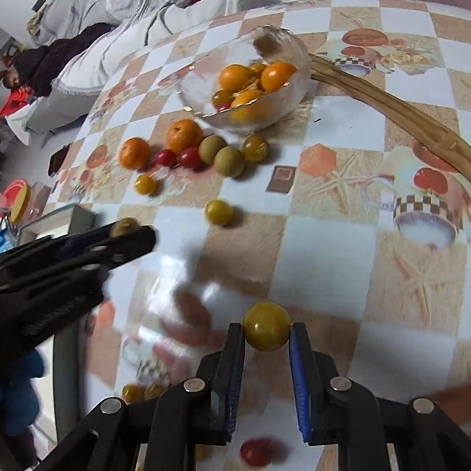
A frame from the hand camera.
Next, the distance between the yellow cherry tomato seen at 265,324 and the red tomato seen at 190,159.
Just about 0.180 m.
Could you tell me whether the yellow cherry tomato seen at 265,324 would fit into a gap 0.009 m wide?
no
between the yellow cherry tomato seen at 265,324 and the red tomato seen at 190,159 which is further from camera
The red tomato is further away.
